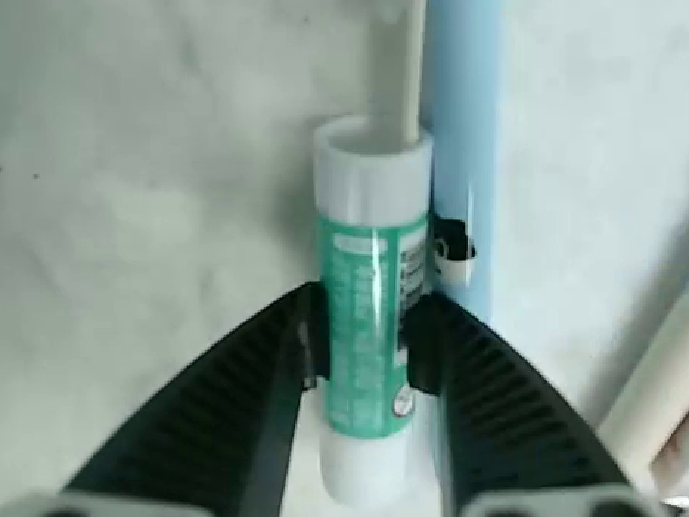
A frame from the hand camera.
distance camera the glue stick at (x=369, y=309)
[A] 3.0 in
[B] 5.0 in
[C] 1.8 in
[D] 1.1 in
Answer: B
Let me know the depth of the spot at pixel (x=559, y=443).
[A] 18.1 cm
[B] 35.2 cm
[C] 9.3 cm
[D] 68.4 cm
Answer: C
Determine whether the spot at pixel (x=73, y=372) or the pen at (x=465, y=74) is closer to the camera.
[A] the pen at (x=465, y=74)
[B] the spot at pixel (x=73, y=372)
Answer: A
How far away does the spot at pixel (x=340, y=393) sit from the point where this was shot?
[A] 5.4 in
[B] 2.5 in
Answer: A
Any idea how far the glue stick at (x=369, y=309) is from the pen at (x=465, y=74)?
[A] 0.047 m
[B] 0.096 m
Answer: A
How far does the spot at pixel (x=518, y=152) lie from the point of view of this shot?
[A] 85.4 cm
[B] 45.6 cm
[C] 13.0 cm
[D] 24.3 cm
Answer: C
